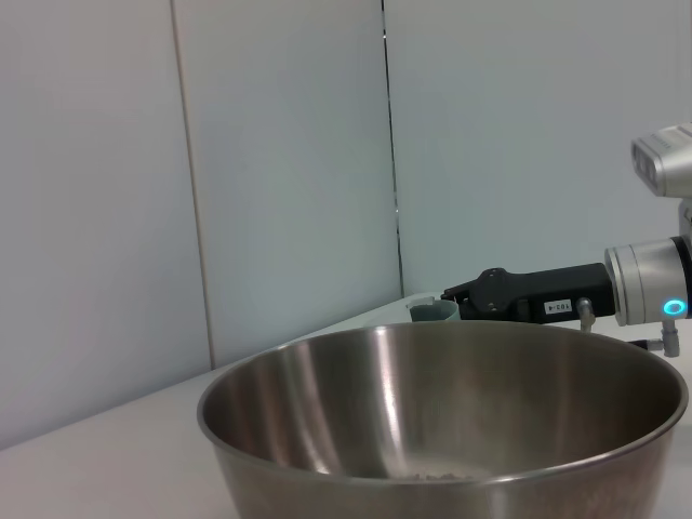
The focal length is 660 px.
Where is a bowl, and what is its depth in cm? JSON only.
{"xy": [433, 423], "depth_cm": 38.5}
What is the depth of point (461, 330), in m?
0.39
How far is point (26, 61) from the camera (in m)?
0.52
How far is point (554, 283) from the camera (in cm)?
50.0
